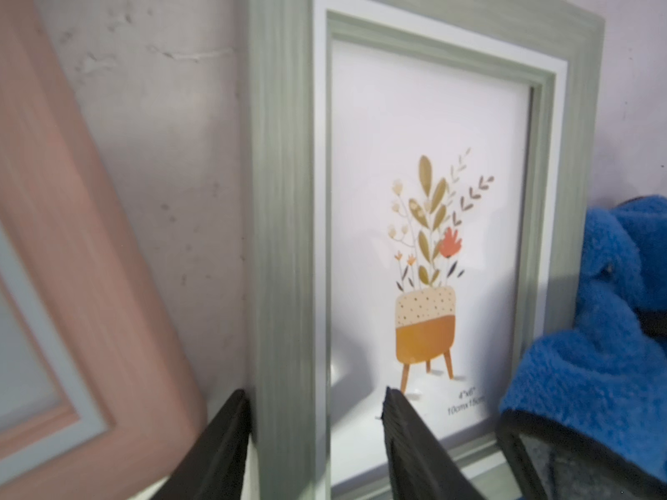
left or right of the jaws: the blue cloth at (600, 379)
The lateral correction needed for the blue cloth at (600, 379) is to the right.
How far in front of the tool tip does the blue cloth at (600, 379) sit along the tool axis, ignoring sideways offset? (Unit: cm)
The axial distance from the jaws to the blue cloth at (600, 379) is 0.5 centimetres.
